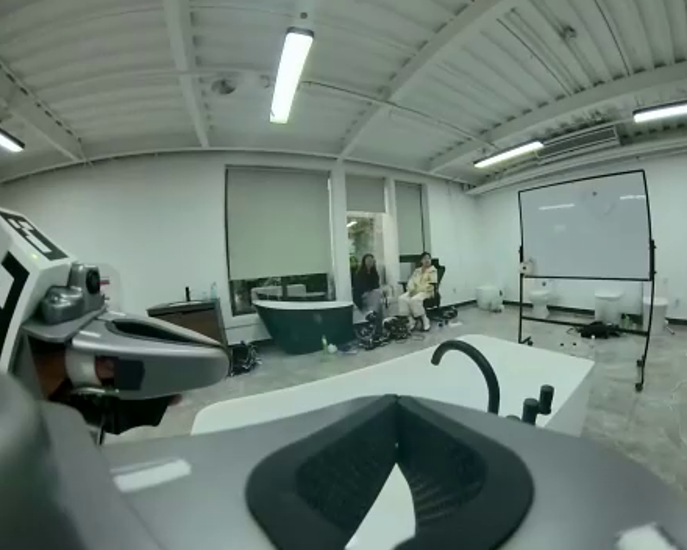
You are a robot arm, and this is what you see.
**The point at <539, 92> is how far from the camera? Answer in a sentence.**
The z-distance from the camera to the point at <539, 92> is 1.6 m.

**Work out how far the point at <305, 358> is from the camera's viewpoint. Answer in a sentence.**
In camera coordinates, the point at <305, 358> has a depth of 2.6 m.

**what depth is the point at <512, 203> at
Tell me briefly.**
The point at <512, 203> is at a depth of 3.5 m.

**Seen from the camera, which is farther off, the point at <270, 217> or the point at <453, 117>? Answer in a sentence.**
Of the two, the point at <270, 217> and the point at <453, 117>, the farther is the point at <270, 217>.

**What's the camera depth reading for the point at <297, 377>? Answer in a sentence.**
Seen from the camera, the point at <297, 377> lies at a depth of 2.2 m.

**i need the depth for the point at <280, 142>
Answer in a sentence.**
In this image, the depth of the point at <280, 142> is roughly 3.0 m.

**Straight-line distance, the point at <453, 117> to the point at <270, 217>? Answer in a sentence.**
The point at <270, 217> lies at a distance from the point at <453, 117> of about 2.8 m.

